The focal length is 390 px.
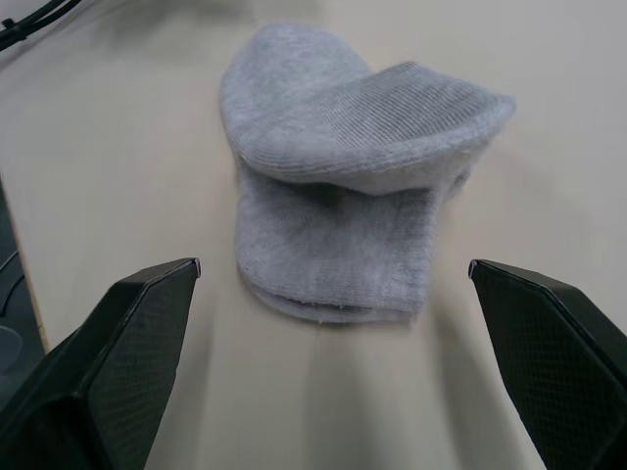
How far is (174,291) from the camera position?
0.087 metres

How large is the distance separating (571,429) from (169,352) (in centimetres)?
7.6

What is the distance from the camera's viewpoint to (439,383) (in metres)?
0.114

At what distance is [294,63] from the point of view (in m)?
0.186

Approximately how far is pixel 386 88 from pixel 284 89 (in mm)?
56

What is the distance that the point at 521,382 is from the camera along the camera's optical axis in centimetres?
7.7

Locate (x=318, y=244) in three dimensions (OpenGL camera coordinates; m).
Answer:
(0.002, -0.004, -0.130)

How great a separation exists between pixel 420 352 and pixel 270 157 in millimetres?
78

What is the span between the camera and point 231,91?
188 millimetres

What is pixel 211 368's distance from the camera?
13.0 centimetres

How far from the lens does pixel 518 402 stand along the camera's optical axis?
79 millimetres

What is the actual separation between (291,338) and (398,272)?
0.042 m

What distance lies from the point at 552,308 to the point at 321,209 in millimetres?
80

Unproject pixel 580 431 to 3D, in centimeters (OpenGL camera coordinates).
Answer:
(4.2, -3.2, -6.0)

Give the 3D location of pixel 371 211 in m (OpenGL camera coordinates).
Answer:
(0.019, 0.007, -0.128)

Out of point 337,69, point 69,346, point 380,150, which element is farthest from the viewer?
point 337,69

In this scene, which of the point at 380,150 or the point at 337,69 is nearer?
the point at 380,150

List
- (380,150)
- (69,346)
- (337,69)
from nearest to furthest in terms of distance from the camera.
(69,346)
(380,150)
(337,69)

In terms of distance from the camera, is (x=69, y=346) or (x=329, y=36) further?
(x=329, y=36)

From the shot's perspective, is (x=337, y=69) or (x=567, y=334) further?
(x=337, y=69)

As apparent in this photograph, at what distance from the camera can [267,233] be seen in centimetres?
13.7

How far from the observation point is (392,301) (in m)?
0.122

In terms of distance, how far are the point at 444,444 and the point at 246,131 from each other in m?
0.129
